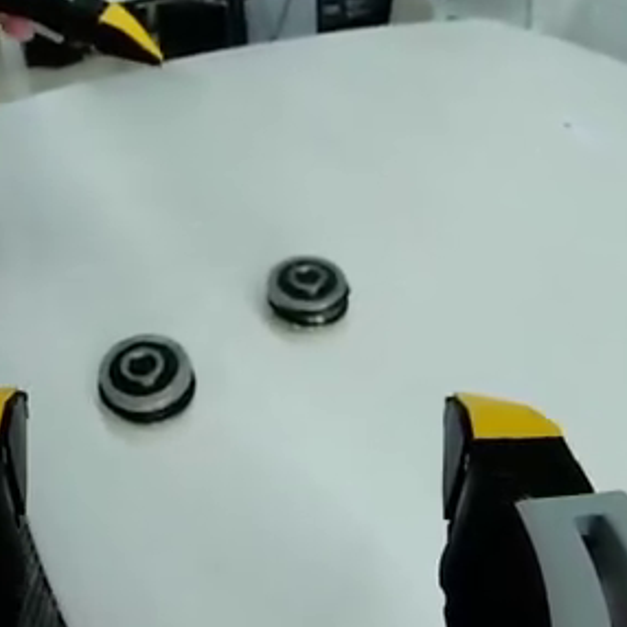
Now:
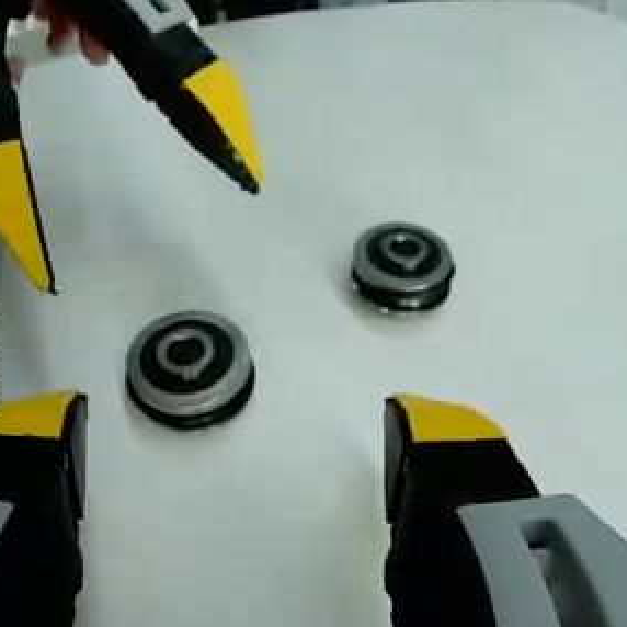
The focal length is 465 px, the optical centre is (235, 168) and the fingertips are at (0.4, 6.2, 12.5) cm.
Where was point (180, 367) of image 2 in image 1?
[139, 376]
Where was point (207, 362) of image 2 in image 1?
[159, 372]
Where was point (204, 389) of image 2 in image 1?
[157, 391]
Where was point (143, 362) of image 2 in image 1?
[112, 373]
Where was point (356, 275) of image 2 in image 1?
[269, 299]
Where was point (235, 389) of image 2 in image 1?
[181, 390]
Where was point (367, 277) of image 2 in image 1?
[278, 301]
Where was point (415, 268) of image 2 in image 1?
[316, 292]
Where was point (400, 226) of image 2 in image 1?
[304, 259]
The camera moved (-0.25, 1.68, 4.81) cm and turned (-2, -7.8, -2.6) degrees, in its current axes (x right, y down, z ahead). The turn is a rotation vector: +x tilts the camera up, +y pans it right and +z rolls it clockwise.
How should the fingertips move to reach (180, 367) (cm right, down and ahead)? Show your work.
Match in image 1: (139, 376)
Lens distortion: too large to triangulate
Estimated depth ~ 13.9 cm
Right of the camera ~ -1.8 cm
Down from the camera ~ 6.4 cm
Offset = (right, down, depth) - fingertips = (-1.8, 6.4, 13.9) - (0.4, 6.2, 12.5) = (-2.2, 0.2, 1.4) cm
Between the fingers? maybe
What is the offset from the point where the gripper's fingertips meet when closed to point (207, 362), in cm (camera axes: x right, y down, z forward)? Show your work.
Match in image 1: (159, 372)
Lens distortion: too large to triangulate
Estimated depth ~ 13.9 cm
Right of the camera ~ -0.9 cm
Down from the camera ~ 6.2 cm
Offset = (right, down, depth) - fingertips = (-0.9, 6.2, 13.9) - (0.4, 6.2, 12.5) = (-1.3, 0.0, 1.4) cm
Between the fingers? maybe
